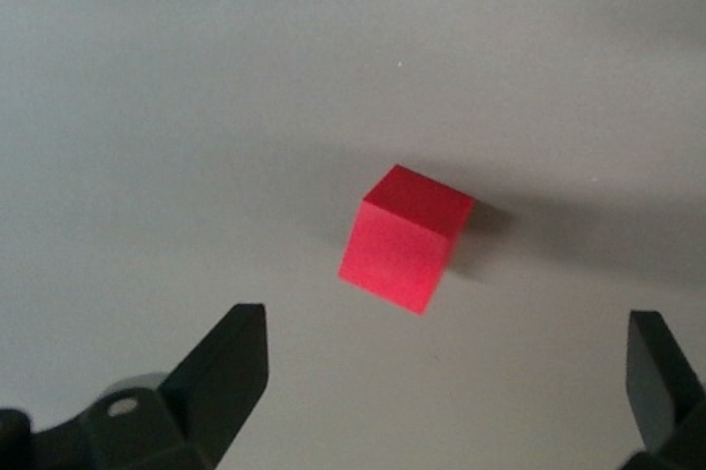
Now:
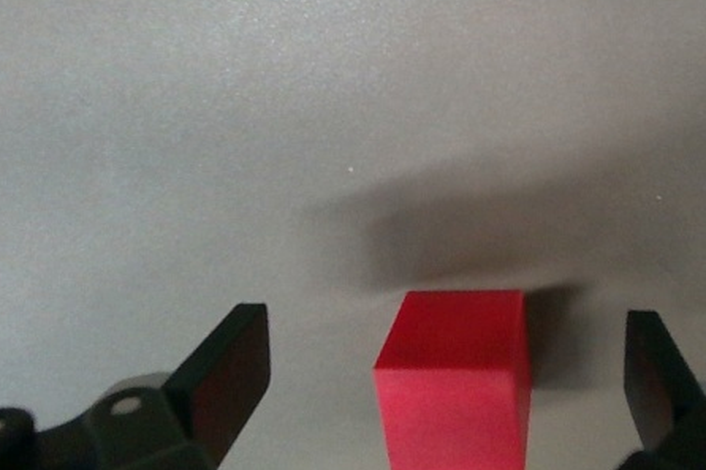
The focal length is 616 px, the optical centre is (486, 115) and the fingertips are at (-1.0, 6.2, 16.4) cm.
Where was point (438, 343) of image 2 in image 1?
[407, 203]
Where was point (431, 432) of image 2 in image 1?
[378, 256]
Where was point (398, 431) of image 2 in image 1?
[356, 246]
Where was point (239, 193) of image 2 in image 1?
[314, 43]
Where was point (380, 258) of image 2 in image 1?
[388, 132]
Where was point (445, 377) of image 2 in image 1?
[404, 225]
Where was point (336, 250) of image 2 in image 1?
[360, 113]
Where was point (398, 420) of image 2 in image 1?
[361, 238]
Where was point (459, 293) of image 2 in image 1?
[432, 181]
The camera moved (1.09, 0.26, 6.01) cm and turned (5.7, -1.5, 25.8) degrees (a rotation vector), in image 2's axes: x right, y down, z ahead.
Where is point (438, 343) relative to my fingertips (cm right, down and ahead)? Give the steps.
In image 1: (407, 203)
Lens distortion: small
Without the rotation = (407, 203) rotated by (-5.7, 1.5, -25.8) degrees = (482, 287)
Shift in y = 287 - 343 = -56 px
Pixels from centre = 287 - 115 = 172 px
Depth = (focal length * move down - pixels from centre * move ahead) / shift = (616 * 0.26 - 172 * 6.01) / (-56) = (160.16 - 1033.72) / (-56) = -873.56 / (-56) = 15.6 cm
Right of the camera = (x - centre x) * depth / focal length = (438 - 486) * 15.6 / 616 = -1.2 cm
Down from the camera = (y - centre y) * depth / focal length = (343 - 115) * 15.6 / 616 = 5.8 cm
Offset = (right, down, depth) - fingertips = (-1.2, 5.8, 15.6) - (-1.0, 6.2, 16.4) = (-0.2, -0.4, -0.8) cm
Would the fingertips close on that exact spot? yes
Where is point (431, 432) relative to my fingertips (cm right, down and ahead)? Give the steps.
In image 1: (378, 256)
Lens distortion: small
Without the rotation = (378, 256) rotated by (-5.7, 1.5, -25.8) degrees = (479, 350)
Shift in y = 350 - 432 = -82 px
Pixels from centre = 350 - 115 = 235 px
Depth = (focal length * move down - pixels from centre * move ahead) / shift = (616 * 0.26 - 235 * 6.01) / (-82) = (160.16 - 1412.35) / (-82) = -1252.19 / (-82) = 15.3 cm
Right of the camera = (x - centre x) * depth / focal length = (431 - 486) * 15.3 / 616 = -1.4 cm
Down from the camera = (y - centre y) * depth / focal length = (432 - 115) * 15.3 / 616 = 7.9 cm
Offset = (right, down, depth) - fingertips = (-1.4, 7.9, 15.3) - (-1.0, 6.2, 16.4) = (-0.4, 1.7, -1.1) cm
Would the fingertips close on that exact spot? maybe
